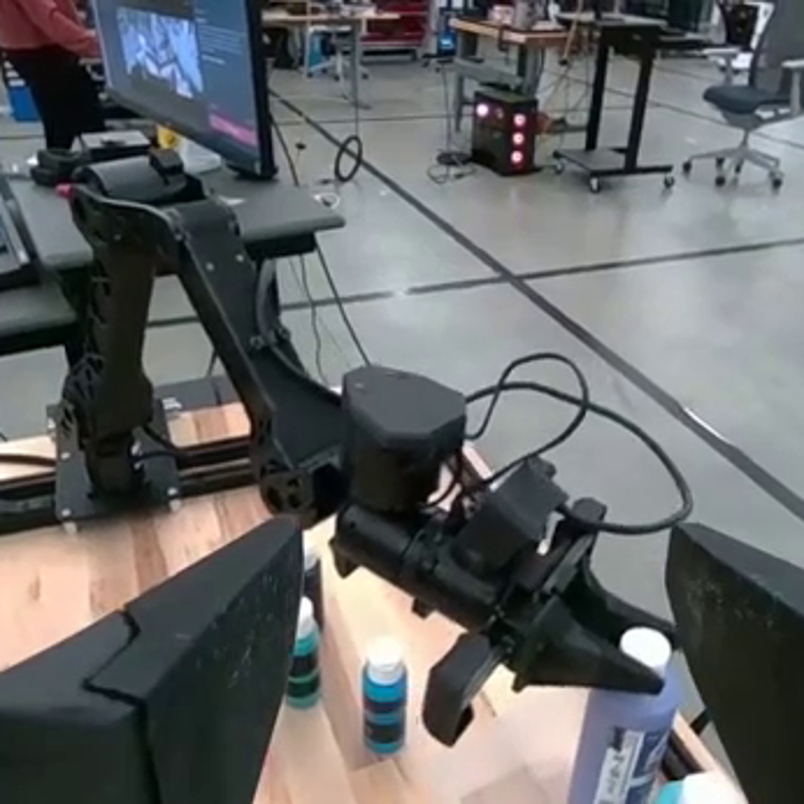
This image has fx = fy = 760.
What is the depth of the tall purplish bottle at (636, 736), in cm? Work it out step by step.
True size: about 5.1 cm
Endpoints: (583, 721), (666, 745)
Apparent size = sqrt((666 - 583)^2 + (745 - 721)^2) = 86 px
Distance = focal length * true size / apparent size = 760 * 5.1 / 86 = 45.1 cm
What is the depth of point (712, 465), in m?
2.43
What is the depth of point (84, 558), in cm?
74.9
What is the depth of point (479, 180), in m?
5.06
